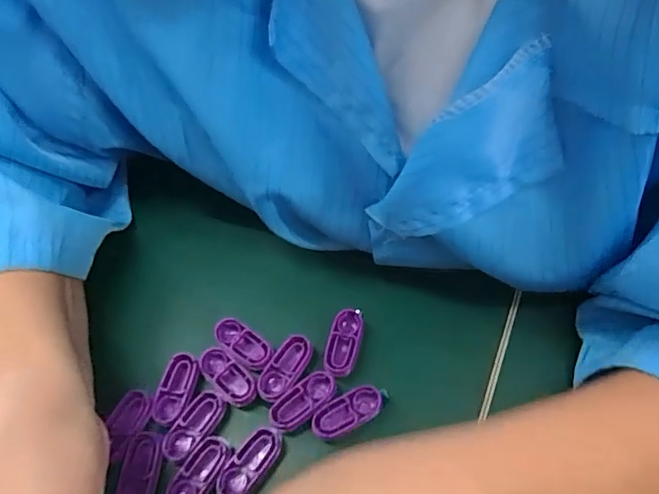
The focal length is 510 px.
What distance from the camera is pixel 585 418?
17.6 centimetres

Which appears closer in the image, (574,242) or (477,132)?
(477,132)

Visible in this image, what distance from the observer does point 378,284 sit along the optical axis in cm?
27.7

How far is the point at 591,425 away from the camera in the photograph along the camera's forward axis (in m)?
0.175

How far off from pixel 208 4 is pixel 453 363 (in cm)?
19.0

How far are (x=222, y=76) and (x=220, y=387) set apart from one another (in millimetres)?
142

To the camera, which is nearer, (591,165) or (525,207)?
(591,165)

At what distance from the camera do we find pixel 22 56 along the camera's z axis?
9.53 inches

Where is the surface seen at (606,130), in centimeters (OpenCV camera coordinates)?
(9.8, -4.1, 17.5)

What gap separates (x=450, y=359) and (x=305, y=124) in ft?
0.433

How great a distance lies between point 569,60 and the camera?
17.4cm

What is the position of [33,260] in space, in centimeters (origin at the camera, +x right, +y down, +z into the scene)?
(-12.9, 0.6, 23.3)

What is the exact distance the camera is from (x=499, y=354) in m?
0.253

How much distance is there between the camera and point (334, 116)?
8.79 inches

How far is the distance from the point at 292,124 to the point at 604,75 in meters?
0.126

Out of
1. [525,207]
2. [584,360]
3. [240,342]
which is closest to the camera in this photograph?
[525,207]

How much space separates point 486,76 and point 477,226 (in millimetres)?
59

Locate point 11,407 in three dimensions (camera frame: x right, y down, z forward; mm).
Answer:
(-107, 54, 180)

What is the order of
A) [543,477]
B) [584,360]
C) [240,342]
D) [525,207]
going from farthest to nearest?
[240,342] → [584,360] → [525,207] → [543,477]

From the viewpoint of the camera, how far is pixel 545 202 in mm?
204

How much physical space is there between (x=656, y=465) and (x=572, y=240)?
0.089 metres

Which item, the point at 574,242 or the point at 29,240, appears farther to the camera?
the point at 29,240

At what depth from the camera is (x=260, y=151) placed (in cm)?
22.9
